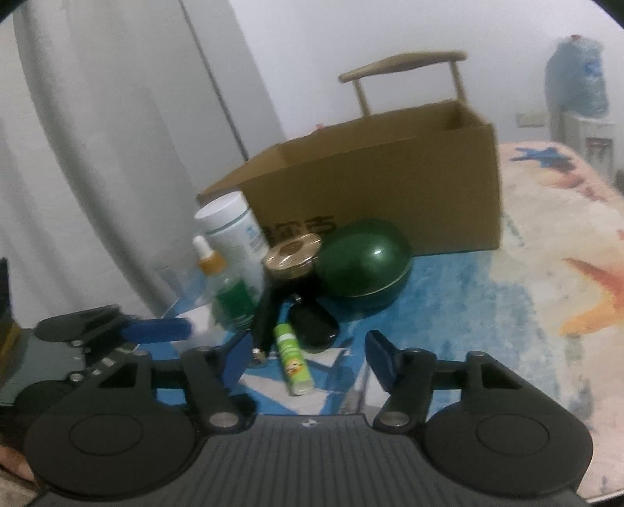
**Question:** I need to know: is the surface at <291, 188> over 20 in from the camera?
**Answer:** nope

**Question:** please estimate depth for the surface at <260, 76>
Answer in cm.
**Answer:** 106.3

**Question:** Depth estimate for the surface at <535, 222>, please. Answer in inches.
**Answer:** 9.3

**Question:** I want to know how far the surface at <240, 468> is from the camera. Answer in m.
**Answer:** 0.040

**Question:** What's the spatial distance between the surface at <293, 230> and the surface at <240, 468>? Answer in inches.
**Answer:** 10.3

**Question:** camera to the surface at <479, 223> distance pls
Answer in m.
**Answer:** 0.221

